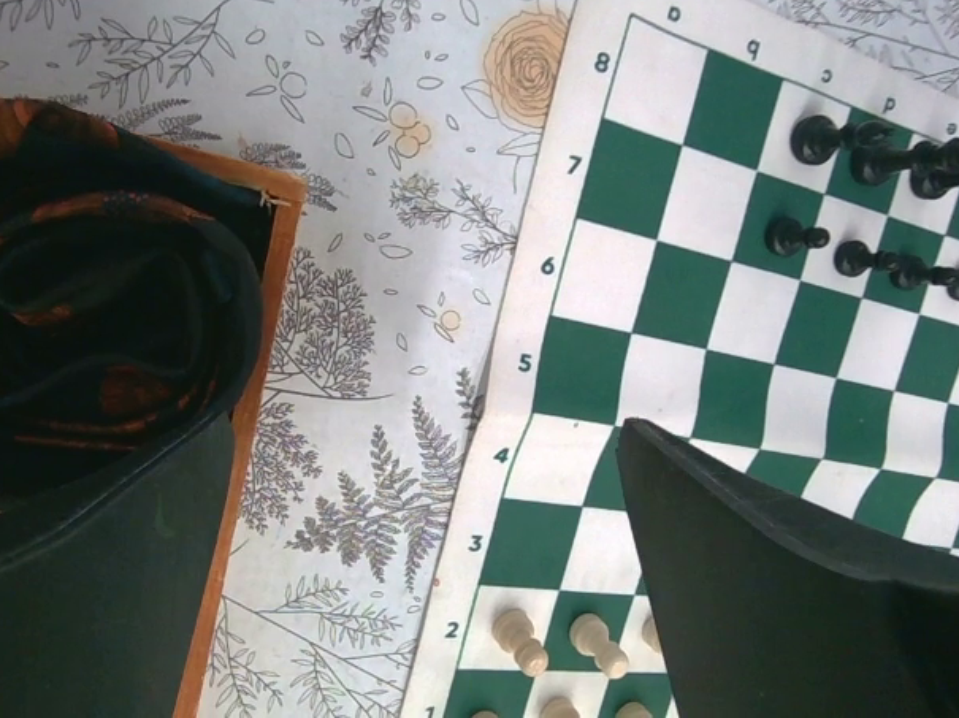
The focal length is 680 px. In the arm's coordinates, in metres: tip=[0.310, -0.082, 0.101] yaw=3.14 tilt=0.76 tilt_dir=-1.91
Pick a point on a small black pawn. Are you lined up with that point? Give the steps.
Small black pawn: pixel (791, 238)
Spot straight below the gripper: (348, 356)
Offset right in the picture ~ 0.178 m
Offset up in the picture ~ 0.041 m
Picture right, in the arm's axes = (cos(yaw), sin(yaw)) = (cos(3.14), sin(3.14)) = (-1.000, 0.002)
Picture up, in the arm's axes = (-sin(yaw), cos(yaw)) = (-0.002, -1.000)
Move = offset right * picture right + offset up * picture up = 0.178 * (-1.000, 0.002) + 0.041 * (-0.002, -1.000) = (-0.178, -0.041) m
New position = tip + move = (0.310, -0.082) + (-0.178, -0.041) = (0.132, -0.123) m
Distance to move = sqrt((-0.178)**2 + (-0.041)**2) = 0.183 m
Lined up (within 0.02 m)? 0.183 >= 0.02, so no
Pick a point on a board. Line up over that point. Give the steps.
Board: pixel (885, 397)
Spot straight below the gripper: (348, 356)
Offset right in the picture ~ 0.249 m
Offset up in the picture ~ -0.031 m
Picture right, in the arm's axes = (cos(yaw), sin(yaw)) = (cos(3.14), sin(3.14)) = (-1.000, 0.002)
Picture up, in the arm's axes = (-sin(yaw), cos(yaw)) = (-0.002, -1.000)
Move = offset right * picture right + offset up * picture up = 0.249 * (-1.000, 0.002) + (-0.031) * (-0.002, -1.000) = (-0.249, 0.031) m
New position = tip + move = (0.310, -0.082) + (-0.249, 0.031) = (0.061, -0.051) m
Distance to move = sqrt((-0.249)**2 + 0.031**2) = 0.251 m
Lined up already (within 0.02 m)? 0.251 >= 0.02, so no
